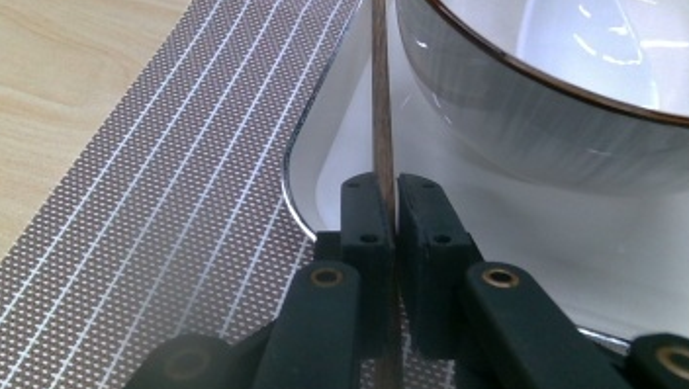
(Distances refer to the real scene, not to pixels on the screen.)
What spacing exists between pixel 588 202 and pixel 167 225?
13.7 centimetres

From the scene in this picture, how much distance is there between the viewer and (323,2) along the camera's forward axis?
186 millimetres

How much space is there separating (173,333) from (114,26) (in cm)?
13.8

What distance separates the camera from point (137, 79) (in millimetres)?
168

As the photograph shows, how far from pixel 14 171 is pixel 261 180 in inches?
3.48

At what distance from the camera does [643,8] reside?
0.13 metres

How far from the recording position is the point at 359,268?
77mm

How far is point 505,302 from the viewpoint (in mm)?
64

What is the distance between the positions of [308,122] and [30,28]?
0.14 meters

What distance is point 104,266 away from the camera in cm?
13.2

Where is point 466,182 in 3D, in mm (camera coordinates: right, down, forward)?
(41, -4, 142)

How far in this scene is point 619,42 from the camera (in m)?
0.13

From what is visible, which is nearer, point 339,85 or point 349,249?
point 349,249

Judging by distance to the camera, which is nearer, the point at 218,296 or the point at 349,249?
the point at 349,249

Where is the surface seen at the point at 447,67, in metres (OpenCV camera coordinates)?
(0.023, -0.028, 0.094)

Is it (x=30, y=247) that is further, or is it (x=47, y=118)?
(x=47, y=118)

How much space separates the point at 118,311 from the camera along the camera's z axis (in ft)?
0.41

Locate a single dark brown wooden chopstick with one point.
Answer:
[380, 77]
